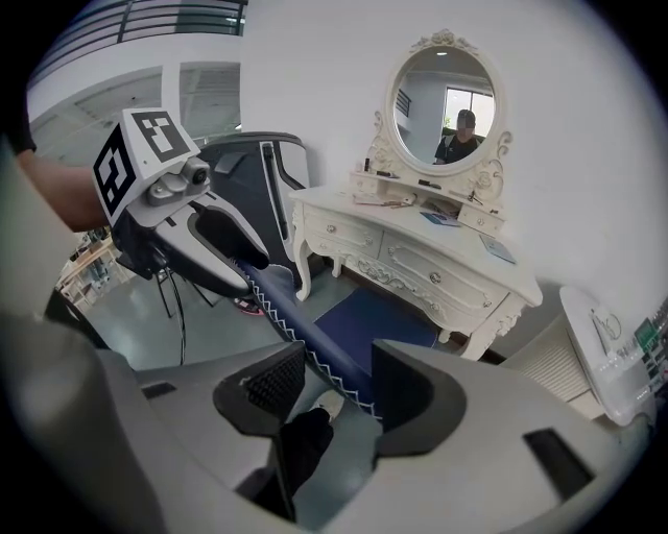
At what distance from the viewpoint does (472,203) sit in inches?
18.10

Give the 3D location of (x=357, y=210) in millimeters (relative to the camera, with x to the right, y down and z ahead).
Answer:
(64, -189, 507)

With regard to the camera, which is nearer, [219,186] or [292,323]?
[292,323]

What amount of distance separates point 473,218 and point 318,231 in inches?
24.43

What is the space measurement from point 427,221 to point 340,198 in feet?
1.117

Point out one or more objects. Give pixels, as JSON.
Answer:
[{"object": "white shoe", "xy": [329, 406]}]

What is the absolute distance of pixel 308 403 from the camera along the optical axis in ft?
2.114

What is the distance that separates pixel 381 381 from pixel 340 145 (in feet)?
3.566

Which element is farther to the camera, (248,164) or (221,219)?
(248,164)

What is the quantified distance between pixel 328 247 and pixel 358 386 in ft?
2.010

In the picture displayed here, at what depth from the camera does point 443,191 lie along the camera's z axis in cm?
56.0

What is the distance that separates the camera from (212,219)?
14.4 cm

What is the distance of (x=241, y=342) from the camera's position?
2.743 ft

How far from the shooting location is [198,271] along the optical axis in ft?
0.324

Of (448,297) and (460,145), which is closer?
(448,297)

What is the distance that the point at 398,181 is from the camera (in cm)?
61.9

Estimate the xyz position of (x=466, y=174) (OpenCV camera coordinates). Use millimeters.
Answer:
(537, -388, 498)

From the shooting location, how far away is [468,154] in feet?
1.517
